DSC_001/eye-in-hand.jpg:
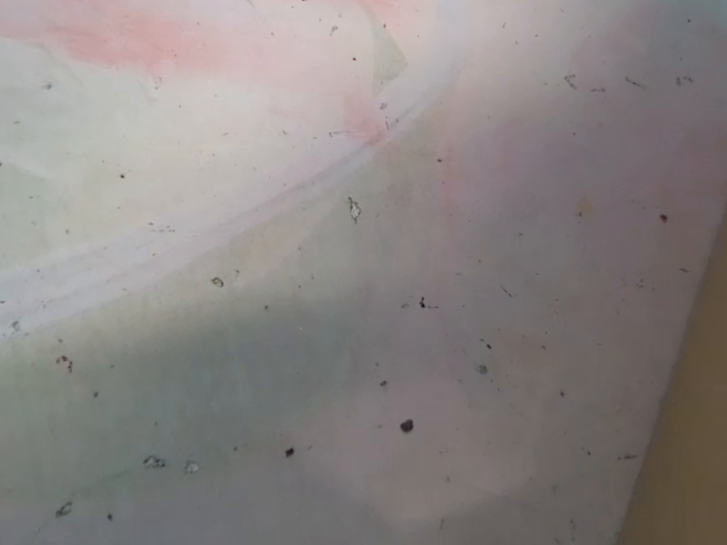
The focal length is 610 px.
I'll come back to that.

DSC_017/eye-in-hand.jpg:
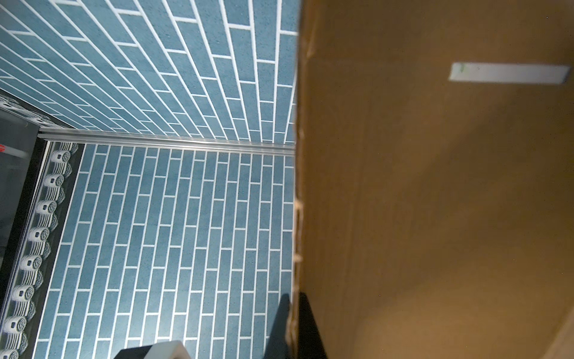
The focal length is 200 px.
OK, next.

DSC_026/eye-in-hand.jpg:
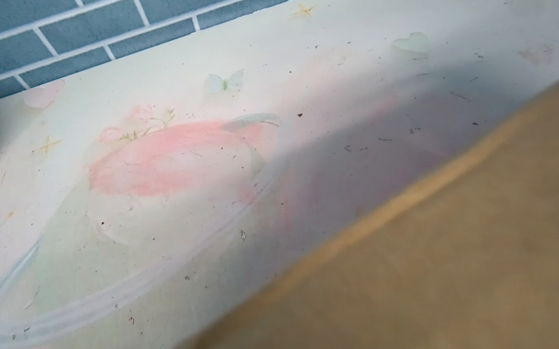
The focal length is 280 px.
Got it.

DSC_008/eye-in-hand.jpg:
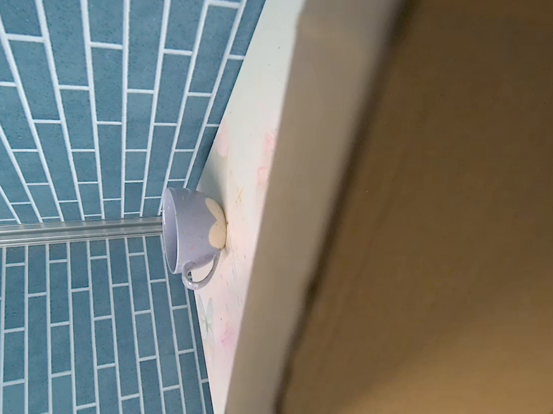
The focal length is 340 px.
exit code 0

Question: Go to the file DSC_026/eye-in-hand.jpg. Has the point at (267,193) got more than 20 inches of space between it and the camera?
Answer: no

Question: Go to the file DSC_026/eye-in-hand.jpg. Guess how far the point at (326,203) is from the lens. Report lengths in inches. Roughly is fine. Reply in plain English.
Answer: The point at (326,203) sits about 8 inches away.

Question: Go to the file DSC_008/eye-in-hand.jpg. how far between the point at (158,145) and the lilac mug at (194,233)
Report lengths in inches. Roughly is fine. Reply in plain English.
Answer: Somewhere around 8 inches.

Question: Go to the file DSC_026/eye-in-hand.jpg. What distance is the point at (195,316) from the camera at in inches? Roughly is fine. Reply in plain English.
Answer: About 7 inches from the camera.

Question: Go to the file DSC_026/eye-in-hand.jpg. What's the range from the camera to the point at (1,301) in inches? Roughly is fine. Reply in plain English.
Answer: Roughly 7 inches from the viewpoint.

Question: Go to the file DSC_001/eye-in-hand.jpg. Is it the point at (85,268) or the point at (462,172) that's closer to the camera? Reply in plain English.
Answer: Pretty sure it's the point at (85,268).

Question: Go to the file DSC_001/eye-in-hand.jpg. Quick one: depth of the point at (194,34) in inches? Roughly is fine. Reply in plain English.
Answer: Estimated at 9 inches.

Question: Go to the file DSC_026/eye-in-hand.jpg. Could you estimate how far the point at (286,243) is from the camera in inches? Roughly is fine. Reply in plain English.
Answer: 8 inches.

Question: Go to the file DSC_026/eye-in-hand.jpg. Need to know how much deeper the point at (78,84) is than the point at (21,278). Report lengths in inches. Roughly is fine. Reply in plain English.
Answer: 5 inches, approximately.

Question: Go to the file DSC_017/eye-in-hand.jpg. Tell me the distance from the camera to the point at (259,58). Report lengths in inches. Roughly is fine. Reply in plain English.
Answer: Depth: 15 inches.

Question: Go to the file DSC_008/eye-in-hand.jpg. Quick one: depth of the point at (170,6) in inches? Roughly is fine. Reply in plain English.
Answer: The depth is 15 inches.

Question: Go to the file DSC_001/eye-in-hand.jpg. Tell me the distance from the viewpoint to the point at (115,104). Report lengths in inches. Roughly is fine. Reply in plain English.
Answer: It's roughly 8 inches from the lens.

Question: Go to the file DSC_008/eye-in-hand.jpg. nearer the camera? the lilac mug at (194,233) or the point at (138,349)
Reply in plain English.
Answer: The lilac mug at (194,233) is closest.

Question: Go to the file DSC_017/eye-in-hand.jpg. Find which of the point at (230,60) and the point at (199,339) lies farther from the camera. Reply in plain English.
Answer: My answer is the point at (199,339).

